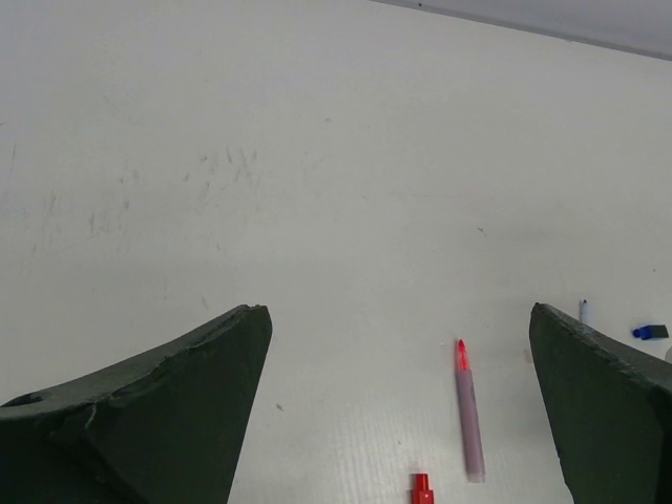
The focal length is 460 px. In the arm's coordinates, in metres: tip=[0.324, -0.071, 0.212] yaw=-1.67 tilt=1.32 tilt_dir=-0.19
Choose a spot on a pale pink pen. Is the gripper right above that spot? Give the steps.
Pale pink pen: at (474, 454)
Spot straight below the gripper: (306, 394)
Gap right in the image ≈ 0.126 m
Gap up in the image ≈ -0.038 m
Image right, in the arm's axes = (cos(yaw), sin(yaw)) = (cos(-1.67), sin(-1.67)) = (-0.099, -0.995)
Image up, in the arm's axes = (-sin(yaw), cos(yaw)) = (0.995, -0.099)
Move = gap right × image right + gap up × image up = 0.126 × (-0.099, -0.995) + (-0.038) × (0.995, -0.099) = (-0.050, -0.122) m
New position = tip + move = (0.324, -0.071) + (-0.050, -0.122) = (0.274, -0.193) m
Length of the move = √((-0.050)² + (-0.122)²) = 0.132 m
Lined up (within 0.02 m)? 0.132 ≥ 0.02, so no
